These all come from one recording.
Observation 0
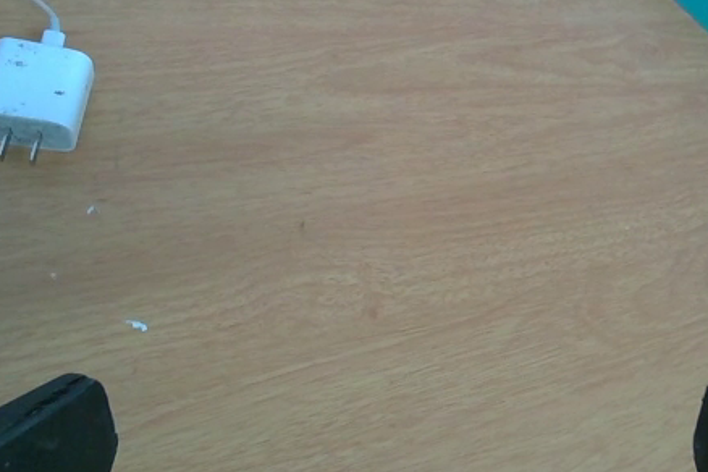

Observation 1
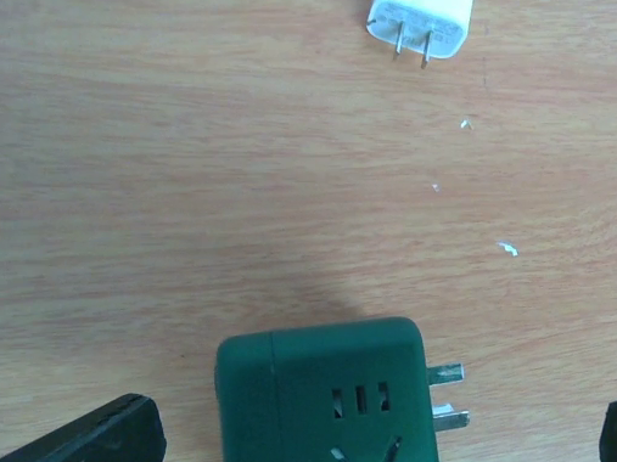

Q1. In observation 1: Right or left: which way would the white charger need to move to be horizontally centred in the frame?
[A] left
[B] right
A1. [A]

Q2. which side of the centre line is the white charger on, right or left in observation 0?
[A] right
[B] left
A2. [B]

